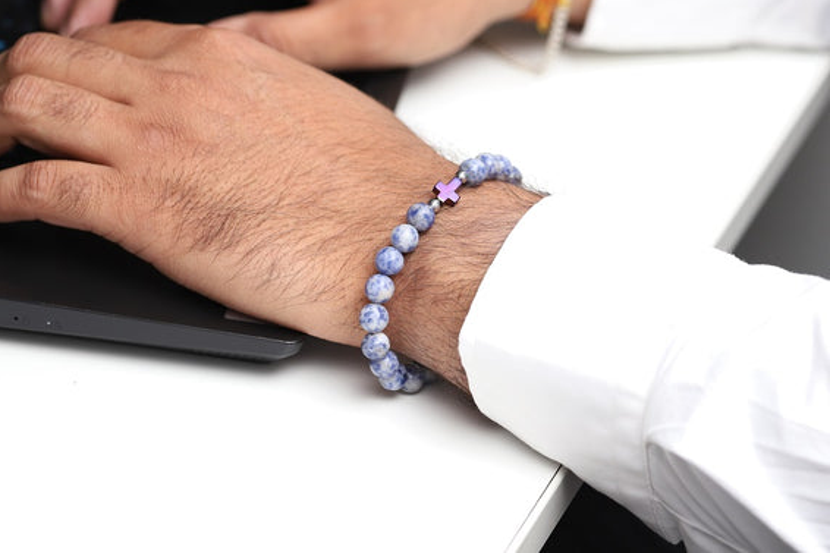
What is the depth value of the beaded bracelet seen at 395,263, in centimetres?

57.5 centimetres from the camera.

